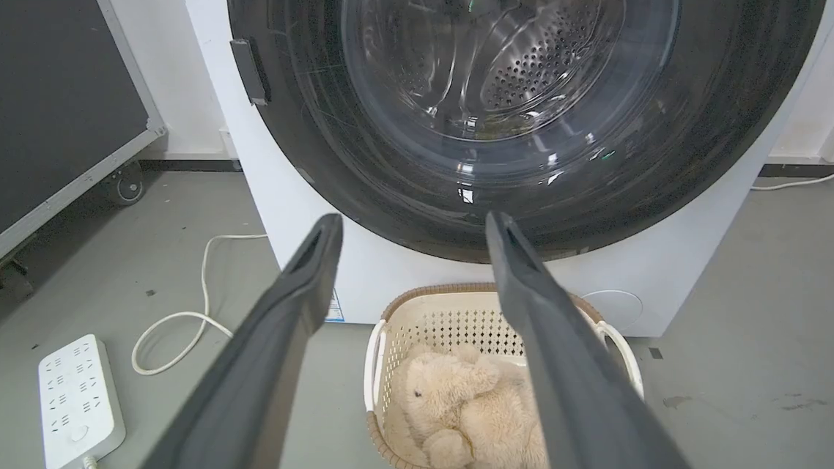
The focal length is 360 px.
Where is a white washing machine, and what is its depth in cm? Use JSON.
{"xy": [552, 84], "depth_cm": 39.0}
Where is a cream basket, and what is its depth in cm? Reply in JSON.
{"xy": [441, 315], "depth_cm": 53.4}
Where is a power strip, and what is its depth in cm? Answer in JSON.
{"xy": [83, 421], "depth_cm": 50.2}
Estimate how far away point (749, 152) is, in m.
0.369
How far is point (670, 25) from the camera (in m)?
0.318
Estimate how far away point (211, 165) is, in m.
1.128
